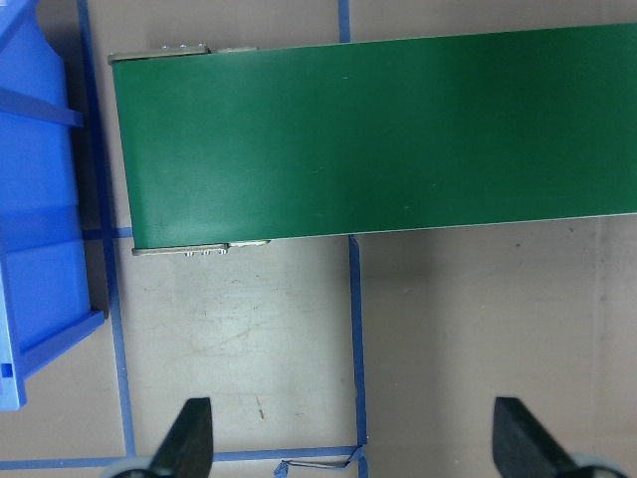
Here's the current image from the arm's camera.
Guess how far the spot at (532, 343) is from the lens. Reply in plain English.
The spot at (532, 343) has a depth from the camera of 47.6 centimetres.
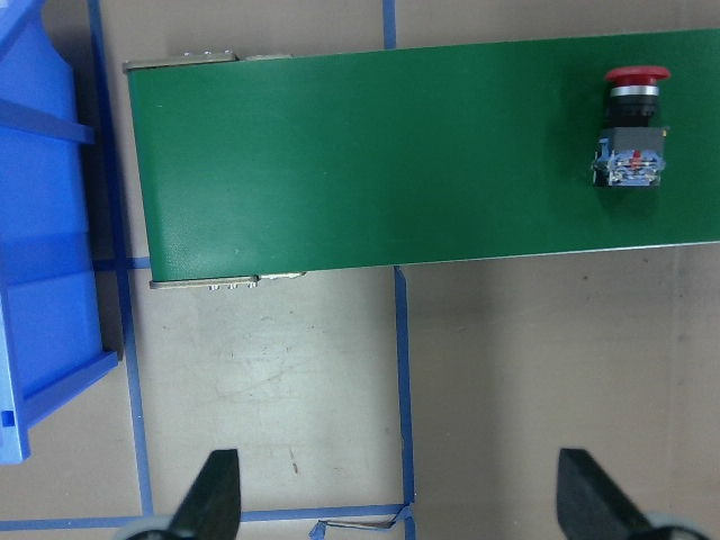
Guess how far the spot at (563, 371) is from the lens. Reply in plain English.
The spot at (563, 371) has a depth from the camera of 47.4 centimetres.
